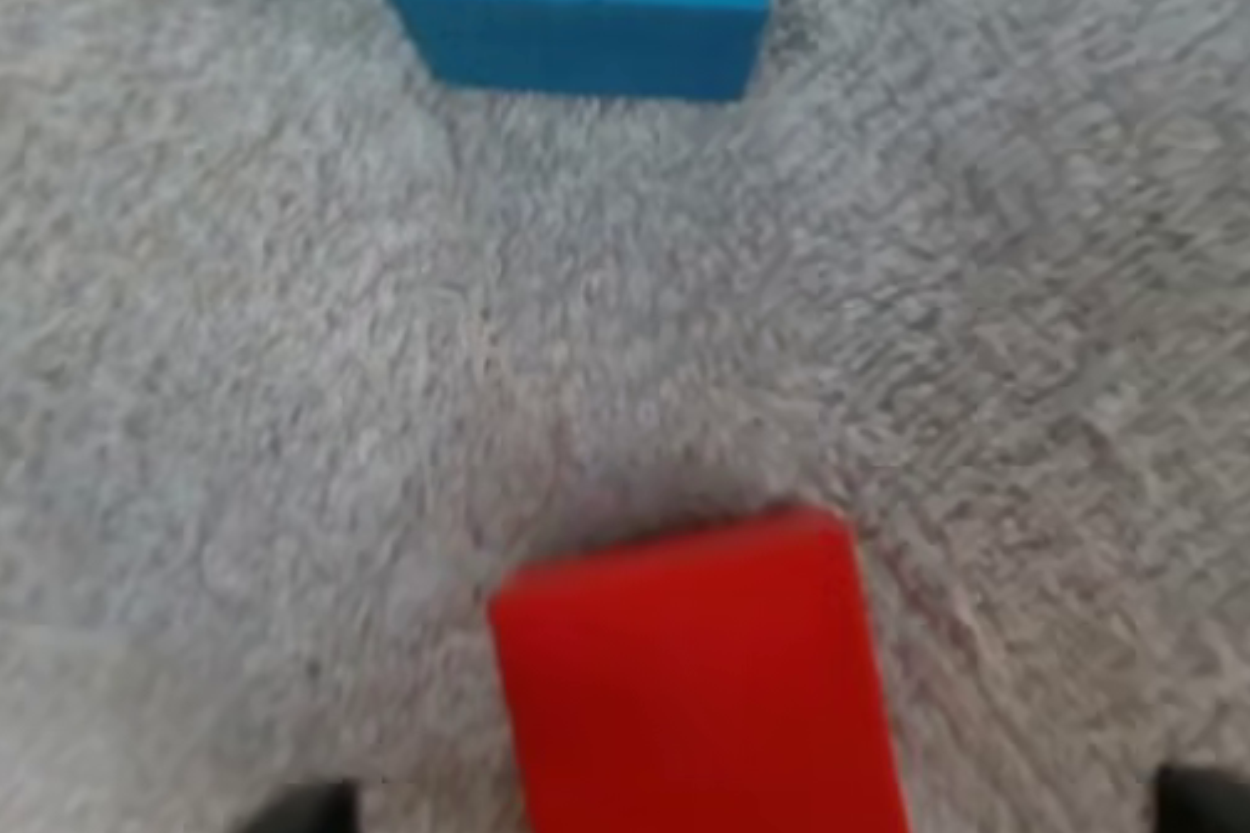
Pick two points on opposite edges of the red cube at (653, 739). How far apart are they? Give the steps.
True size ≈ 3.9 cm
Endpoints: (520, 767), (882, 693)
Size in pixels = sqrt((882 - 520)^2 + (767 - 693)^2) = 369 px
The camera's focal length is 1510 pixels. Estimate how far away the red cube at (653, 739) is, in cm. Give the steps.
Distance = focal length * true size / size in pixels = 1510 * 3.9 / 369 = 16.0 cm
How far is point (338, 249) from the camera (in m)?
0.197
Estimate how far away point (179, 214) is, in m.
0.196
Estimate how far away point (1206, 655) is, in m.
0.202
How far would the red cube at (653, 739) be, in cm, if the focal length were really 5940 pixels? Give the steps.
Distance = focal length * true size / size in pixels = 5940 * 3.9 / 369 = 62.8 cm
